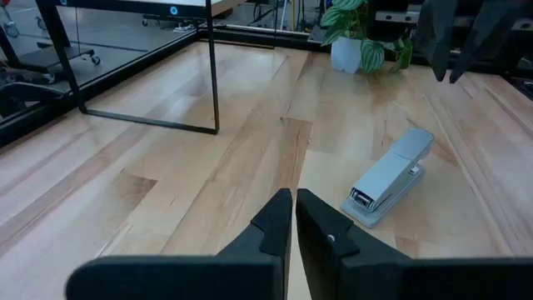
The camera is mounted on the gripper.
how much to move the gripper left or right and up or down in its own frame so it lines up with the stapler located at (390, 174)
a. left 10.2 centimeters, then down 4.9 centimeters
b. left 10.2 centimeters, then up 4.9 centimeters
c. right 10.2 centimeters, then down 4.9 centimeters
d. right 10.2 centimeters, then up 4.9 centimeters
c. right 10.2 centimeters, then down 4.9 centimeters
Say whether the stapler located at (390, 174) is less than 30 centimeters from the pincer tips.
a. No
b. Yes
b. Yes
